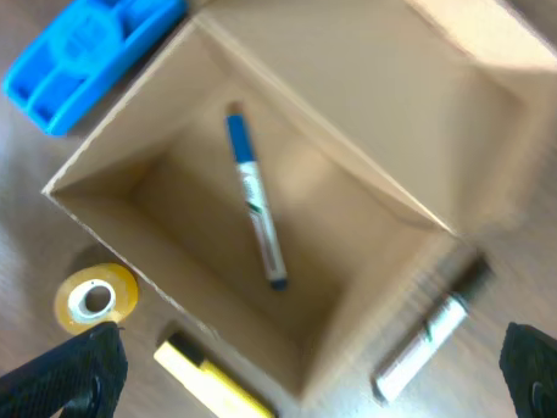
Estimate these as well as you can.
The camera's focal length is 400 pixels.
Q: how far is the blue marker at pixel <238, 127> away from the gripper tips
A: 24.4cm
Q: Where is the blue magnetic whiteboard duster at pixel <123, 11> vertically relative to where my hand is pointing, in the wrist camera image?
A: up: 7.6cm
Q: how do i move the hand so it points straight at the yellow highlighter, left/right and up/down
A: left: 8.7cm, then down: 19.2cm
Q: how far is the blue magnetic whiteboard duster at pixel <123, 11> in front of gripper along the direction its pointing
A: 25.5cm
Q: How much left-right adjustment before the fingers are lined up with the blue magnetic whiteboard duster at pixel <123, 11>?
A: left: 14.8cm
